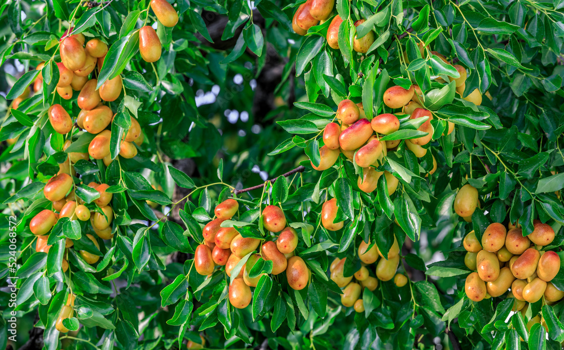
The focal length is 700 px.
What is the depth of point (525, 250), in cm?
73.0
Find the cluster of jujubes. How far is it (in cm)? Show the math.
Location: (241, 246)
Opposite edges: (199, 245), (304, 263)
Size in pixels = √((304 − 199)² + (263 − 245)²) = 107 px
Physical size ≈ 10.6 cm
Depth = focal length × physical size ÷ size in pixels = 700 × 10.6 ÷ 107 = 69.3 cm
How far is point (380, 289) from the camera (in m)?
0.883
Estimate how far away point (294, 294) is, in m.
0.710
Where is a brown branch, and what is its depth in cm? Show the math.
Location: (271, 180)
Opposite edges: (233, 193), (305, 167)
Size in pixels = √((305 − 233)² + (193 − 167)²) = 77 px
Physical size ≈ 8.4 cm
Depth = focal length × physical size ÷ size in pixels = 700 × 8.4 ÷ 77 = 76.4 cm
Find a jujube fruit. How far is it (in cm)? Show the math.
Location: (149, 44)
Opposite edges: (146, 25), (152, 61)
Size in pixels = √((152 − 146)² + (61 − 25)²) = 36 px
Physical size ≈ 3.8 cm
Depth = focal length × physical size ÷ size in pixels = 700 × 3.8 ÷ 36 = 73.9 cm
